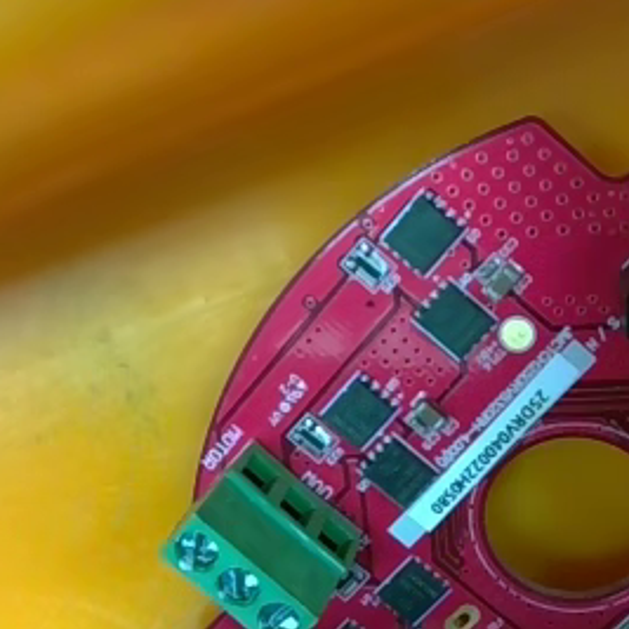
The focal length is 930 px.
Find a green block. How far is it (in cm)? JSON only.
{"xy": [267, 550], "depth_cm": 9.1}
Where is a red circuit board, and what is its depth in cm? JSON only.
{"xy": [573, 246], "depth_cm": 9.1}
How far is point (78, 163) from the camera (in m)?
0.091
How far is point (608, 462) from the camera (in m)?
0.097
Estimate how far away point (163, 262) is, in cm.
9.4
